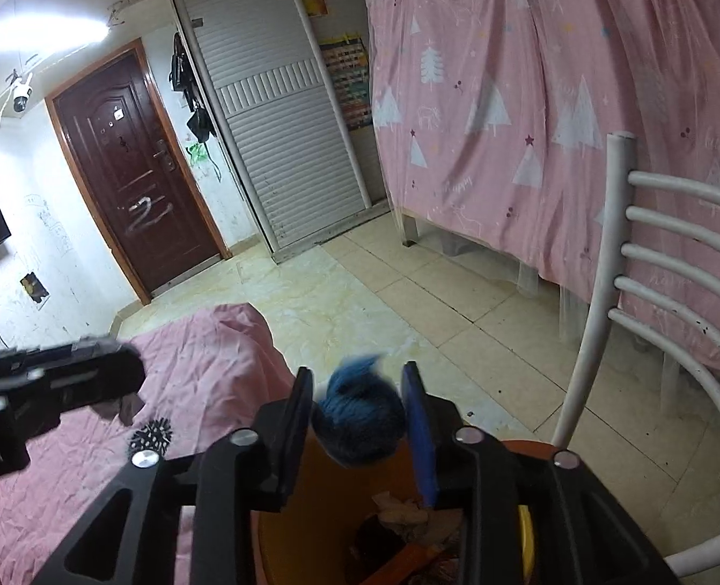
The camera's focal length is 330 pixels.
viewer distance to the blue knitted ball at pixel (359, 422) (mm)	94
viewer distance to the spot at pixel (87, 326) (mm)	1745
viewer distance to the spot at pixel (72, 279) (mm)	1734
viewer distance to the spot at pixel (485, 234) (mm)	1207
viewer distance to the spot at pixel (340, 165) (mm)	2097
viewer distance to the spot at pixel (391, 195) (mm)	1720
